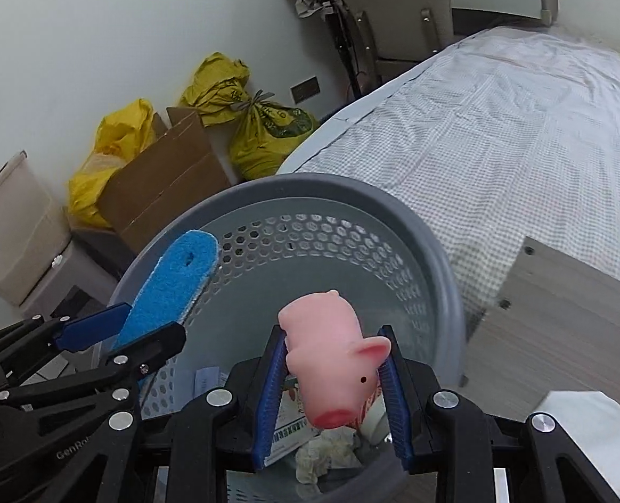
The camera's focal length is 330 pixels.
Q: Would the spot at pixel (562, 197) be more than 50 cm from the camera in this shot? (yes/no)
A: no
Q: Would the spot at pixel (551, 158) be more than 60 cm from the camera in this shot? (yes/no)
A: no
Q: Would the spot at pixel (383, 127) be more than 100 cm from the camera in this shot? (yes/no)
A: no
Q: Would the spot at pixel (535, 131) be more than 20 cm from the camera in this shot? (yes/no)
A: yes
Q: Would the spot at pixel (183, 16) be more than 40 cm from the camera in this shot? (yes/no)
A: yes
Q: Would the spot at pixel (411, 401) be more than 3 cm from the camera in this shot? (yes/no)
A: yes
